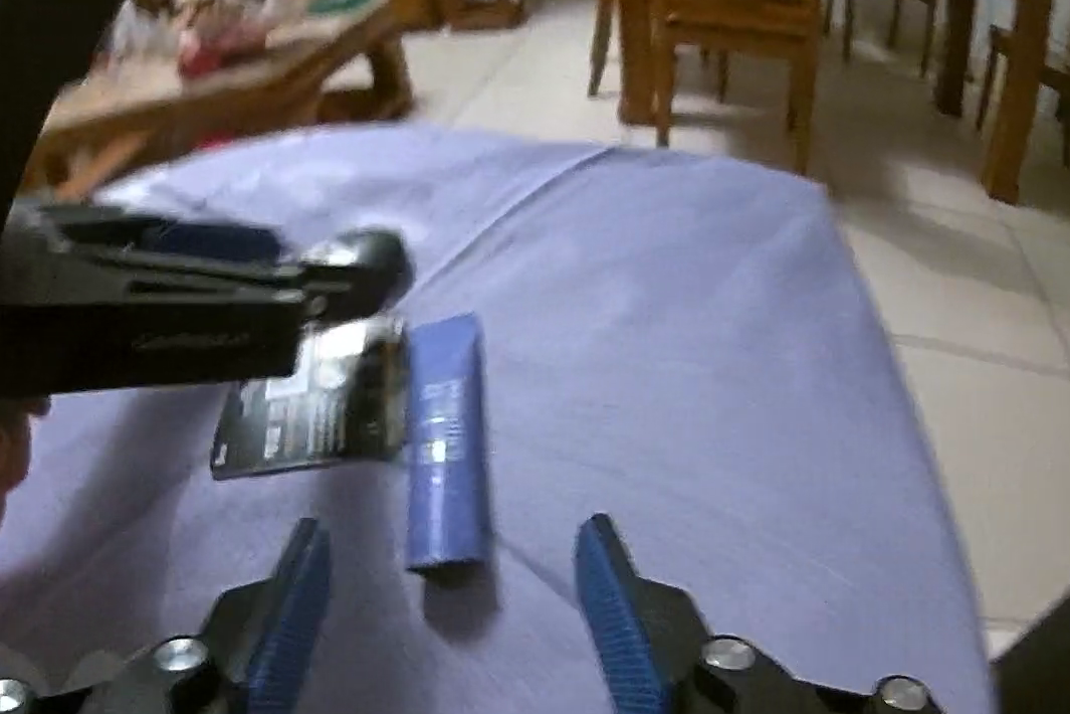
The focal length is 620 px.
depth order the card vs the blue box - farther: the card
distance from the card at column 321, row 408 to the blue box at column 448, row 445: 5 cm
